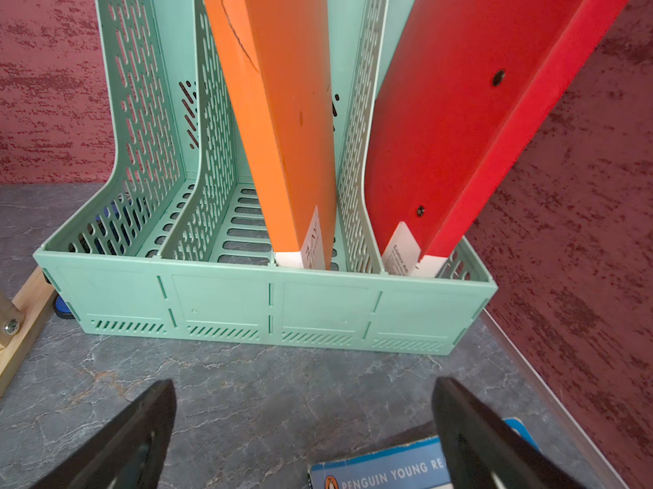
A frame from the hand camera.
Say whether the spot at (200,177) sits closer to the lens than the spot at (165,358) does.

no

What's the distance from my viewpoint to the spot at (376,68)?

about 9.5 inches

How far does the spot at (392,72) lie from the point of view of this shot?

about 12.2 inches

Which object lies further away from the lens, the spot at (101,219) or the spot at (279,83)?

the spot at (101,219)

From the camera, how far is the spot at (3,294)?

about 7.5 inches

Please give distance of the spot at (200,177) from the spot at (165,358).

about 6.1 inches

Distance from the spot at (376,68) to the spot at (279,83)?

about 5.1 inches

What is the distance between the spot at (3,294) and the spot at (101,219), measured point to point?

about 3.4 inches

